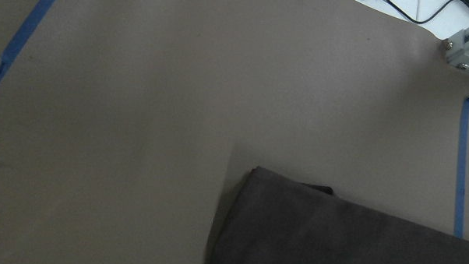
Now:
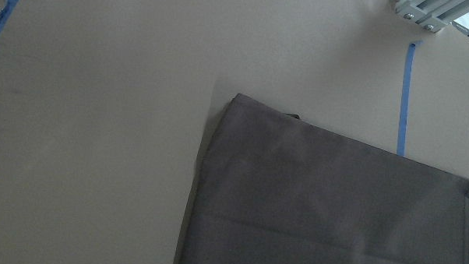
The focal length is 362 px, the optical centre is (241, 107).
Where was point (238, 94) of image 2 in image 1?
[258, 167]
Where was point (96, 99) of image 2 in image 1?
[92, 172]
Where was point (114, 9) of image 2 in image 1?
[120, 67]
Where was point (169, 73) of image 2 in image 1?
[178, 140]
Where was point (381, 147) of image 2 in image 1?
[435, 227]
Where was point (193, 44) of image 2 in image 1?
[208, 105]
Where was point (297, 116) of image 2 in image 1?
[330, 190]
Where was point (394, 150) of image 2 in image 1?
[451, 230]
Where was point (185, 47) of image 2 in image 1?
[199, 108]
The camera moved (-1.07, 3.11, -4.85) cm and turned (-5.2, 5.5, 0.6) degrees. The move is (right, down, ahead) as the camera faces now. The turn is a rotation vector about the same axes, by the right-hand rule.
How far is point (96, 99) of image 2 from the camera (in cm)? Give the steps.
Match in image 1: (92, 172)
Lens distortion: small
Corrected for the turn = (92, 172) rotated by (5.2, -5.5, -0.6) degrees = (52, 142)
Shift in x = 52 - 96 = -44 px
Pixels from centre = 52 - 241 = -189 px
Depth = (focal length * move right - pixels from centre * move ahead) / shift = (362 * (-1.07) - (-189) * (-4.85)) / (-44) = (-387.34 - 916.65) / (-44) = -1303.99 / (-44) = 29.6 cm
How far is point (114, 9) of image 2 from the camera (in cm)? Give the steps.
Match in image 1: (120, 67)
Lens distortion: small
Corrected for the turn = (120, 67) rotated by (5.2, -5.5, -0.6) degrees = (77, 33)
Shift in x = 77 - 114 = -37 px
Pixels from centre = 77 - 241 = -164 px
Depth = (focal length * move right - pixels from centre * move ahead) / shift = (362 * (-1.07) - (-164) * (-4.85)) / (-37) = (-387.34 - 795.4) / (-37) = -1182.74 / (-37) = 32.0 cm
